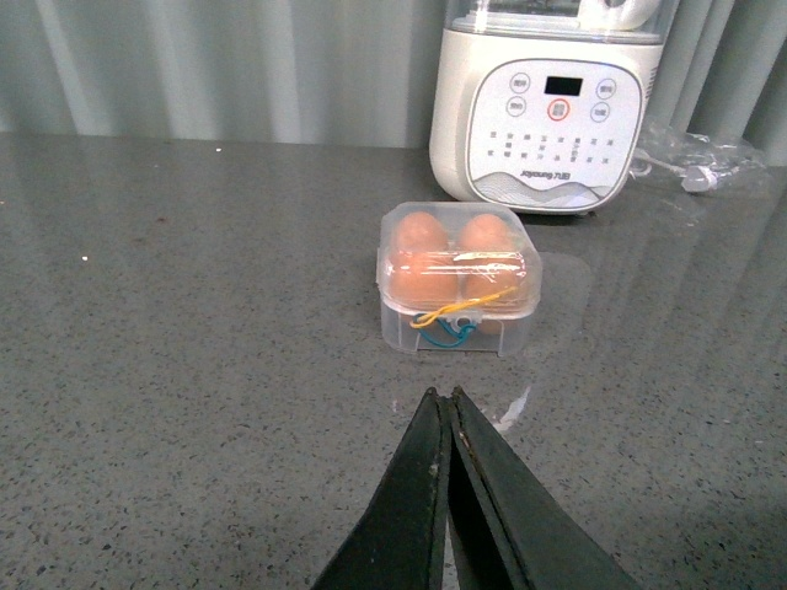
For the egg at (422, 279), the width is 4.1 cm.
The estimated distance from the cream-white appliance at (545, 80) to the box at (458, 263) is 22.8 cm.
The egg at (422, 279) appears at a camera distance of 28.8 cm.
